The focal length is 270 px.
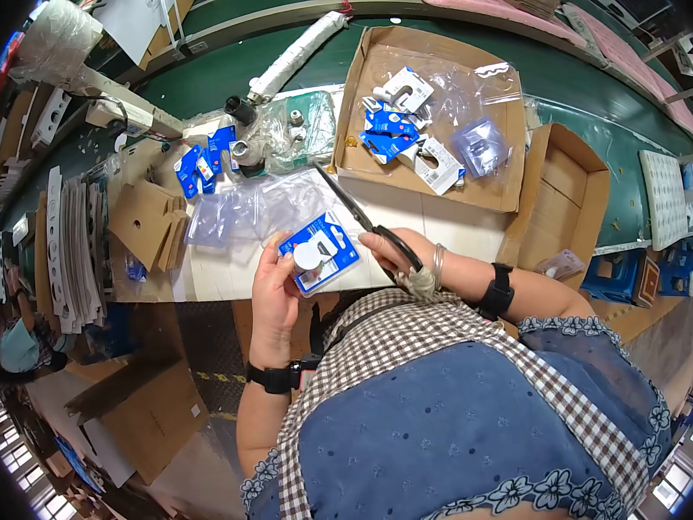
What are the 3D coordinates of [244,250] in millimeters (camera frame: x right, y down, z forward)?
(-199, -19, 491)

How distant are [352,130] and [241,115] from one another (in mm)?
210

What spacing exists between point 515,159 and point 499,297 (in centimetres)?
32.5

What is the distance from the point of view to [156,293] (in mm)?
513

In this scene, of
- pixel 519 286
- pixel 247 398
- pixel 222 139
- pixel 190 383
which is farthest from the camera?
pixel 190 383

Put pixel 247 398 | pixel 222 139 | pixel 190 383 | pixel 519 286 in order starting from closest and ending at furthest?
1. pixel 519 286
2. pixel 247 398
3. pixel 222 139
4. pixel 190 383

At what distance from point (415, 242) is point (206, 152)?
43.9 centimetres

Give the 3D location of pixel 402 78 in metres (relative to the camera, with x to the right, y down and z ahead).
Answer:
(0.104, -0.341, 0.408)

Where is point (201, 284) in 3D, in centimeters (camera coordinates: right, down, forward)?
(-30.9, 5.2, 50.6)

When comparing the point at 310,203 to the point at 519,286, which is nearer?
the point at 519,286

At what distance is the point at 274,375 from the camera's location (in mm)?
317

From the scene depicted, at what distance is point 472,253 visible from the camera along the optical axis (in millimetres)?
481

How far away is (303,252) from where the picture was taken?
1.087 ft

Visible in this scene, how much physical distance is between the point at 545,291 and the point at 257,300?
1.196 ft

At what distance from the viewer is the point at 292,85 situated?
18.50 inches

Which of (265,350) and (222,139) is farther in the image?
(222,139)

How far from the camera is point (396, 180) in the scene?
0.475 meters

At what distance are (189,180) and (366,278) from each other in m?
0.412

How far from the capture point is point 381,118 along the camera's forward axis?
1.435ft

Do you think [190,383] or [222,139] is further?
[190,383]

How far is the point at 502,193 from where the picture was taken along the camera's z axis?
46.8 centimetres

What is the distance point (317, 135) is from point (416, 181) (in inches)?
8.10

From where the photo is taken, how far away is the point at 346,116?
1.414 feet
